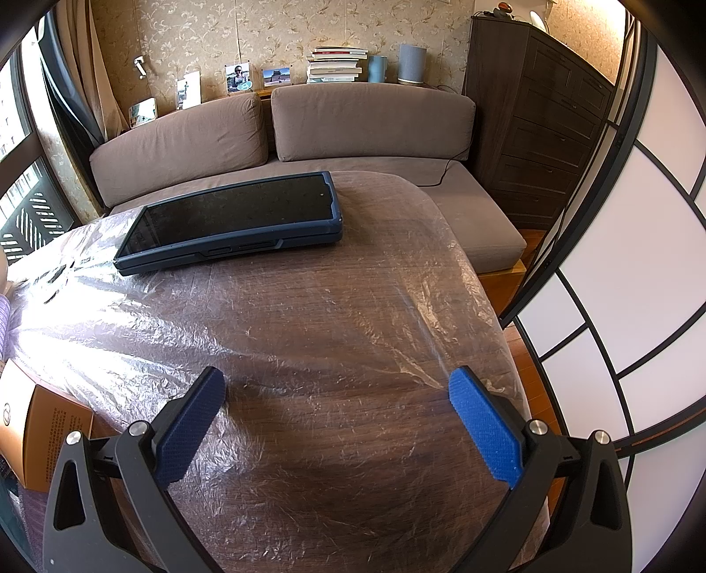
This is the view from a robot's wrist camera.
Q: Estimate depth: point (342, 411).
(A) 10.3 cm (B) 5.9 cm (C) 17.9 cm
A: A
Q: How much distance separates the camera from point (173, 290)?
(A) 44.6 cm (B) 24.7 cm (C) 80.5 cm (D) 13.7 cm
A: D
Q: Seen from the camera, which is farther off, point (211, 455) or point (544, 329)?
(A) point (211, 455) (B) point (544, 329)
A: B
